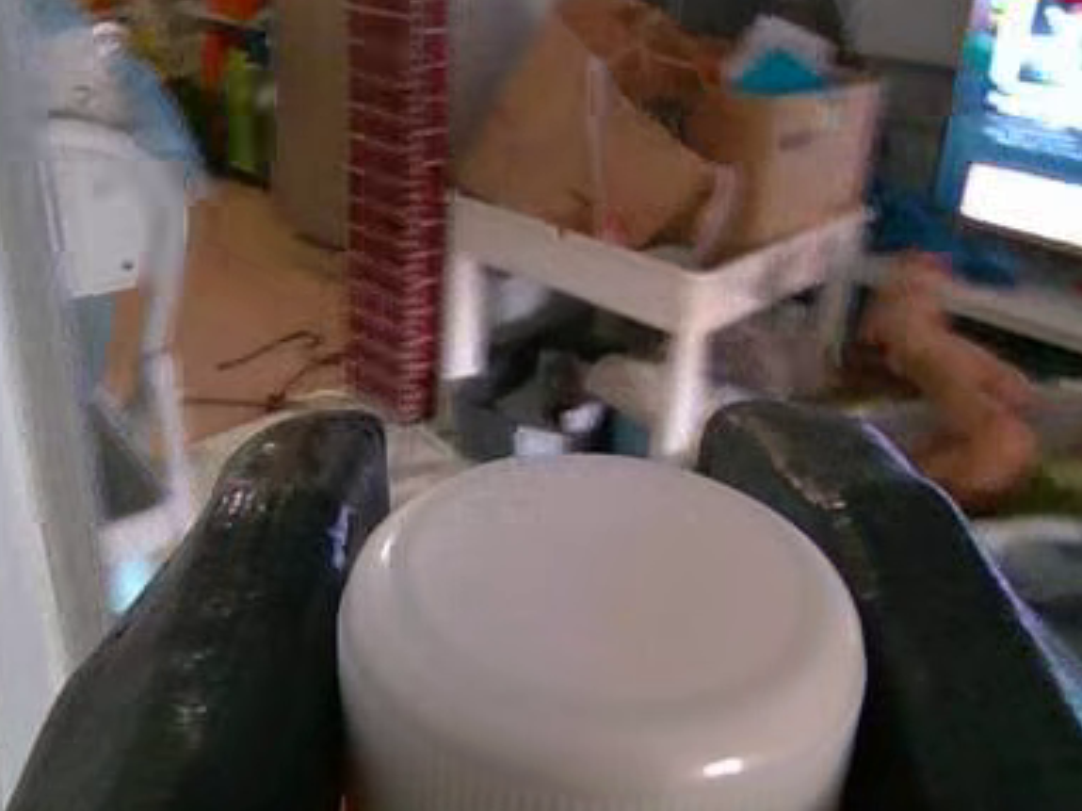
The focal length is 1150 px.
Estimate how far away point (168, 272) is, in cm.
94.7
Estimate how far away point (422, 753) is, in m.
0.060
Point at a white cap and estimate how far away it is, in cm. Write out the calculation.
Position in the image: (603, 656)
Edge pixels: (351, 741), (848, 741)
Size in pixels = 848 - 351 = 497 px
Actual size ~ 2.7 cm
Distance = focal length * actual size / size in pixels = 1150 * 2.7 / 497 = 6.2 cm
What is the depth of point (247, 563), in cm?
7.0
